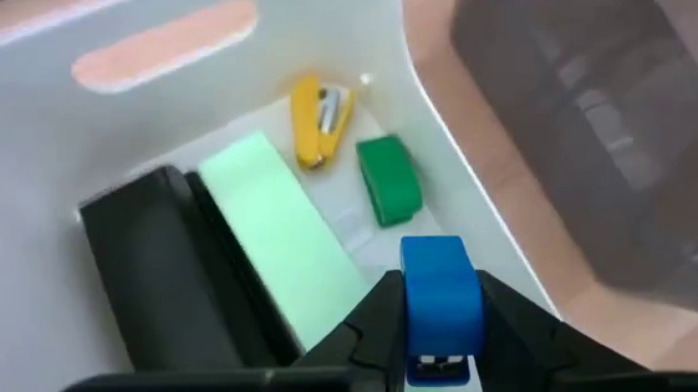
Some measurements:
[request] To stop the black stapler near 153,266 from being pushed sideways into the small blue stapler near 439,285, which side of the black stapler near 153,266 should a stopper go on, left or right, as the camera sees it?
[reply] right
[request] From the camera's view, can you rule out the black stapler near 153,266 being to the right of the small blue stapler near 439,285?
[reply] yes
